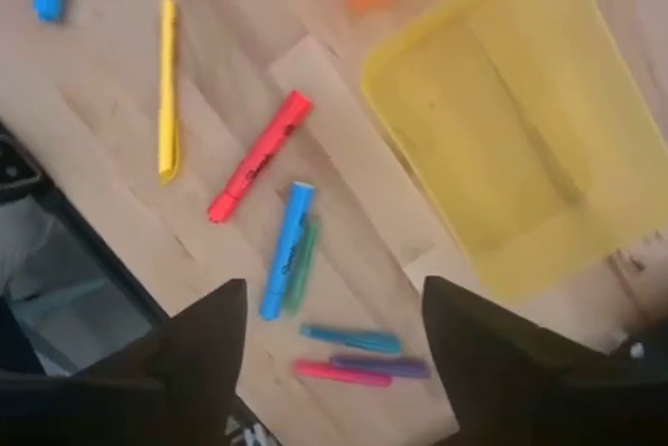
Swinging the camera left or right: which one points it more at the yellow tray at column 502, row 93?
right
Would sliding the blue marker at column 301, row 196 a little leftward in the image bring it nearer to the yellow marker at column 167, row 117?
yes
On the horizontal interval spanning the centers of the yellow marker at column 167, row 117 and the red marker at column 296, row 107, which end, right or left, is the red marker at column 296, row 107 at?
right
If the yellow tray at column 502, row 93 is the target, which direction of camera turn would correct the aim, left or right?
right
